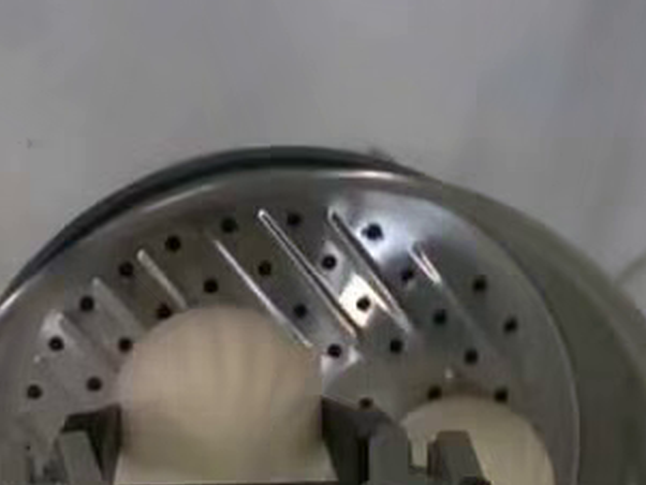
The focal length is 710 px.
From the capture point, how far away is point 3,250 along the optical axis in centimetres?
42.0

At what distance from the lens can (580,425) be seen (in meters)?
0.312

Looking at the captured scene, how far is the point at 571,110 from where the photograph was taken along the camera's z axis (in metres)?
0.476

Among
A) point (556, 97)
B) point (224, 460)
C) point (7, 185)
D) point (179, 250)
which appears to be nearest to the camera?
point (224, 460)

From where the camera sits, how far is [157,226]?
28.0cm

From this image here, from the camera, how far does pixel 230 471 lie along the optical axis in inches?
8.60

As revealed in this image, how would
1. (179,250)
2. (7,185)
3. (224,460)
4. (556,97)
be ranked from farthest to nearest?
(556,97) → (7,185) → (179,250) → (224,460)

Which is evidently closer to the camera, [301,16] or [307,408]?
[307,408]

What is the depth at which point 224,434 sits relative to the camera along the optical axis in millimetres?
222

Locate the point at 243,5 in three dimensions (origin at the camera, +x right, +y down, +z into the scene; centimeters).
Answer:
(-4.8, -14.0, 42.2)

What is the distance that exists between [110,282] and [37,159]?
16.6 centimetres

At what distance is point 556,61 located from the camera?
0.467 meters

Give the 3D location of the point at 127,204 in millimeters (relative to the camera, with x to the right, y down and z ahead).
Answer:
(-75, -14, 265)

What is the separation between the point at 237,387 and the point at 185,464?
29mm

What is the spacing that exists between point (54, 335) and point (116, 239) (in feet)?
0.186

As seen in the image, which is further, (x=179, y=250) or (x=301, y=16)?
(x=301, y=16)

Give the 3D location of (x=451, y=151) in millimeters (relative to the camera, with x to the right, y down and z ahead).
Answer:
(78, -57, 466)

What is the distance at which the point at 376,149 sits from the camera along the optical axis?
1.495ft

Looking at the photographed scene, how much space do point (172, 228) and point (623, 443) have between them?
200 millimetres

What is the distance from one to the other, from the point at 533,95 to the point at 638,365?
23.3cm

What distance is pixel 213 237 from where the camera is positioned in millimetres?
289

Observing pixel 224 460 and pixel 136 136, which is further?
pixel 136 136

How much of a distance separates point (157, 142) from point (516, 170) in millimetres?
228
